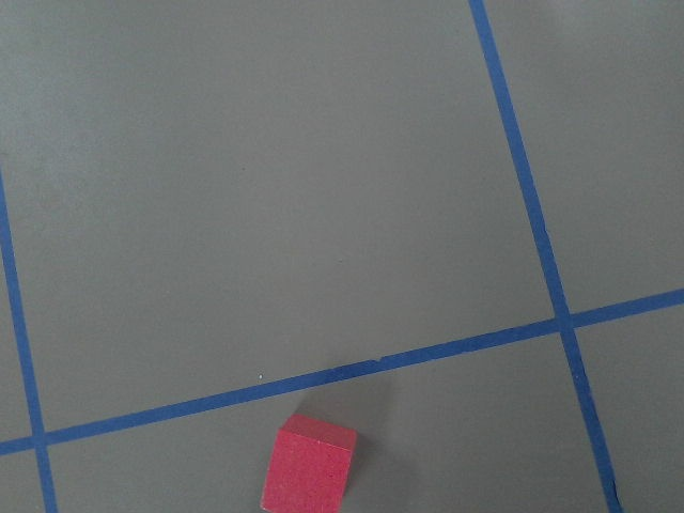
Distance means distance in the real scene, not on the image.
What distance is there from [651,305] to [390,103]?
0.772 ft

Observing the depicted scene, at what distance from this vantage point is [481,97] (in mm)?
366

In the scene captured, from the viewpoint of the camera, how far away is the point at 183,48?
0.393 m

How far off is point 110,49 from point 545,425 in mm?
439

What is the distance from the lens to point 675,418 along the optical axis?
1.112 ft

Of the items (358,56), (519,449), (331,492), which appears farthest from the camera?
(358,56)

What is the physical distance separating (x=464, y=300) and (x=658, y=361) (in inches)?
5.45

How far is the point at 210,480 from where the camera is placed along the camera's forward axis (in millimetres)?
369

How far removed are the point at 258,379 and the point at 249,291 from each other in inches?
2.62

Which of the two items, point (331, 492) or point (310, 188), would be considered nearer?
point (331, 492)

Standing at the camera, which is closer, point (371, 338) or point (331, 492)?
point (331, 492)

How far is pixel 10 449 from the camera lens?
0.386 m

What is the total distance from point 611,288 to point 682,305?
0.158ft

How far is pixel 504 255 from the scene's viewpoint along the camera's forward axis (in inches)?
14.08

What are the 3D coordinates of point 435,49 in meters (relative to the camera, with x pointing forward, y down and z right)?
(0.372, -0.157, 0.070)

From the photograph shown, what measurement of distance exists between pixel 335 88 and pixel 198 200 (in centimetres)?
13.6

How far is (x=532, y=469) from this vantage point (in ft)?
1.137

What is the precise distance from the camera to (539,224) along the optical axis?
357 mm

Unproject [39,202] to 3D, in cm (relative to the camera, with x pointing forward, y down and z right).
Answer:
(39.7, -4.5, -24.3)

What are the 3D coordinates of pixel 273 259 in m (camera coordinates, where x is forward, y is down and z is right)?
(0.375, 0.000, -0.052)

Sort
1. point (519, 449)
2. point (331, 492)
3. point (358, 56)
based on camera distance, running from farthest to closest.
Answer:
point (358, 56) → point (519, 449) → point (331, 492)

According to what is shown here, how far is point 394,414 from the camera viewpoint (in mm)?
358

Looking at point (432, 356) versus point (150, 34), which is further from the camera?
point (150, 34)
